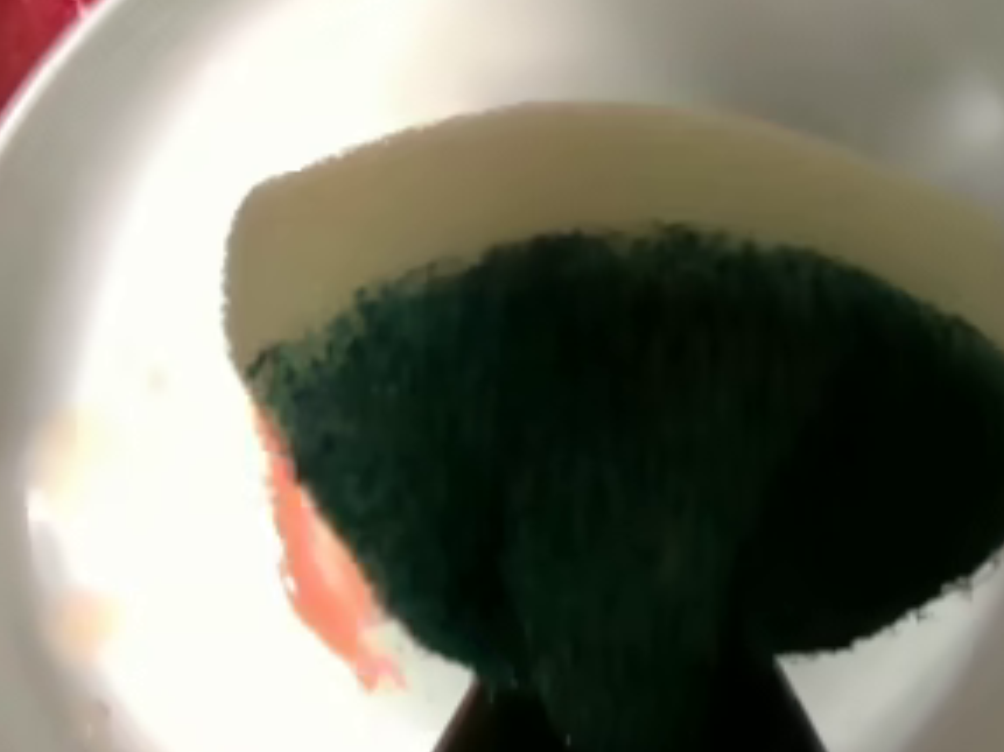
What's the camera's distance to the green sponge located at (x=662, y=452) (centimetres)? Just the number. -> 6.8
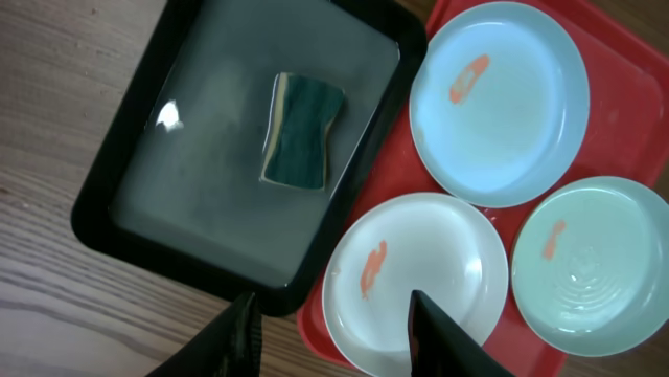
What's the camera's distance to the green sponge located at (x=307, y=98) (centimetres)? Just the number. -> 26.9
